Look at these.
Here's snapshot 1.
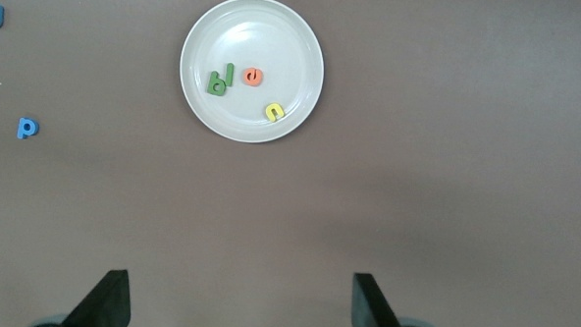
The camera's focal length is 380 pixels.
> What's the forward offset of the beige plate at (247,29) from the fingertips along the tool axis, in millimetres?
390 millimetres
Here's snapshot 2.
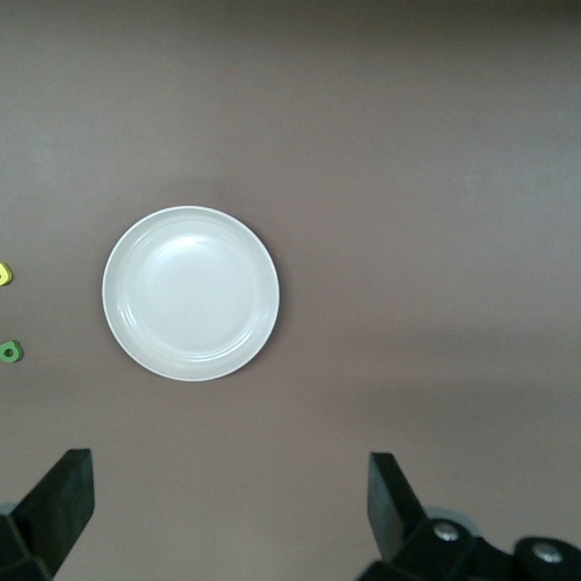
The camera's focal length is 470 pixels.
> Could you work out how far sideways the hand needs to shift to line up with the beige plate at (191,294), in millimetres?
Left 71 millimetres
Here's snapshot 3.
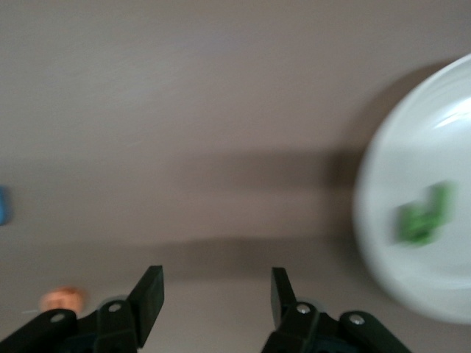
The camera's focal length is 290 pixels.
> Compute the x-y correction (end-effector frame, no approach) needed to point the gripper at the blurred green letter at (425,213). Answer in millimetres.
Right 156 millimetres; up 26 millimetres
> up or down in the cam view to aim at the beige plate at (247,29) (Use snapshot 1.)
Up
